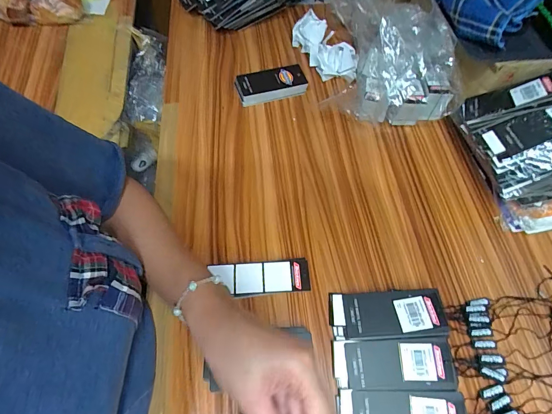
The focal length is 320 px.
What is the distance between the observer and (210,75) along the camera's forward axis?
0.551 meters

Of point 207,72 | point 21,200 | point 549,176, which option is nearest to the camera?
point 21,200

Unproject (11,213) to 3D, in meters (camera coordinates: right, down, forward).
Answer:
(-0.151, 0.004, 0.185)

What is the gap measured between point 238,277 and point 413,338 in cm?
20.2

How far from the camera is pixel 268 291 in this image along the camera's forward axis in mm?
363

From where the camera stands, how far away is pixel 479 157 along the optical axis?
0.429 meters

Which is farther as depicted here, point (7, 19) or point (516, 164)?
point (7, 19)

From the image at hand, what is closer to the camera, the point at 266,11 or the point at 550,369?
the point at 550,369

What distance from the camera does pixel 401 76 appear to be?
35.8 centimetres

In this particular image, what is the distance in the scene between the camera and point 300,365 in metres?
0.212

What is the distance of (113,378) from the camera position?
8.74 inches

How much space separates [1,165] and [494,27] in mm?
517

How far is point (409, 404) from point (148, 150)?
1.712 ft

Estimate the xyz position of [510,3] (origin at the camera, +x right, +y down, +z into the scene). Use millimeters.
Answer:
(314, -272, 429)

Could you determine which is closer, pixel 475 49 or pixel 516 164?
pixel 516 164

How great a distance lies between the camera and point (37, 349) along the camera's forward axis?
18.2cm

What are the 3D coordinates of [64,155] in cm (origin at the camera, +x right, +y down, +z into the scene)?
(-17.2, -4.2, 26.5)

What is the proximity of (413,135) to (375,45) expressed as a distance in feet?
0.478

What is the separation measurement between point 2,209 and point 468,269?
457 millimetres

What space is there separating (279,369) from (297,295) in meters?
0.154

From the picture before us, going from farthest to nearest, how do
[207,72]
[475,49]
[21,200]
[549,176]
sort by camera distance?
[207,72] → [475,49] → [549,176] → [21,200]

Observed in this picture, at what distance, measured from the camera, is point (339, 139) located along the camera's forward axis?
48.7cm

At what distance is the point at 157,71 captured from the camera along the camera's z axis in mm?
638
